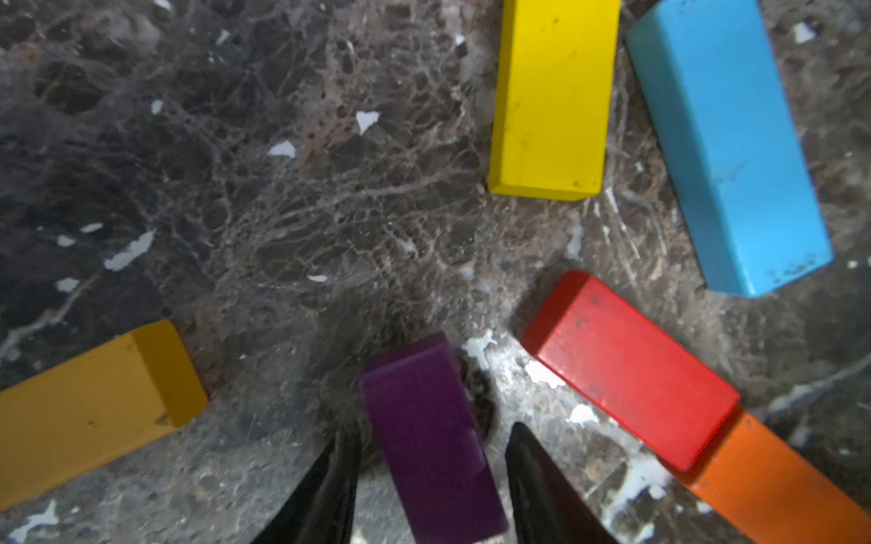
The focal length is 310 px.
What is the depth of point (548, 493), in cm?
6.5
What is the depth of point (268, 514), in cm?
10.5
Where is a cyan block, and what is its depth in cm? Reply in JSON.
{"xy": [726, 141], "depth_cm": 8.9}
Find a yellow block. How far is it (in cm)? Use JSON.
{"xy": [551, 94], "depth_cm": 8.7}
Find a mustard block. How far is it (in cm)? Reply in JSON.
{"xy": [94, 409], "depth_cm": 8.6}
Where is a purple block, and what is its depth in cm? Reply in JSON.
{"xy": [424, 424], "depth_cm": 9.1}
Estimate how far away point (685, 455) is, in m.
0.094
